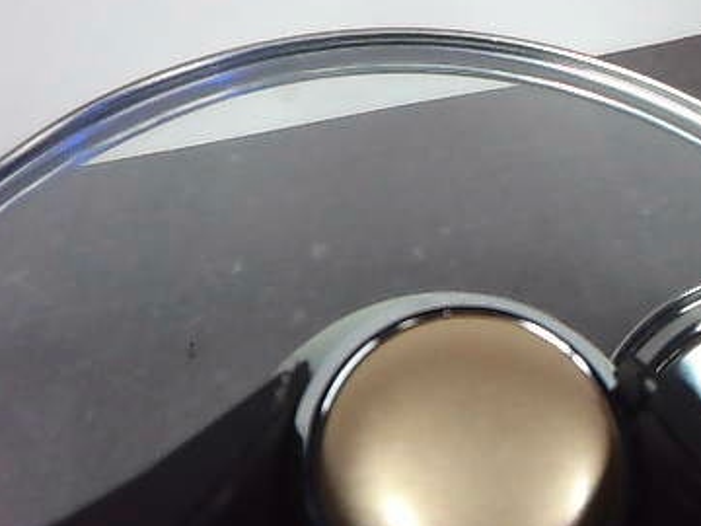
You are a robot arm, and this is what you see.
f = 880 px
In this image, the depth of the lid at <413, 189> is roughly 761 mm.
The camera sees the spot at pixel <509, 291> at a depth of 646 mm.
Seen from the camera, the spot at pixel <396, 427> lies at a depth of 108 mm.
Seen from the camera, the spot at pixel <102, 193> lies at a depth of 855 mm.
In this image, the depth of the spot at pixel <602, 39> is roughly 829 mm.
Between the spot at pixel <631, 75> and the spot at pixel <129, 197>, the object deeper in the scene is the spot at pixel <129, 197>.
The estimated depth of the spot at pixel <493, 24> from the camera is 815 mm.
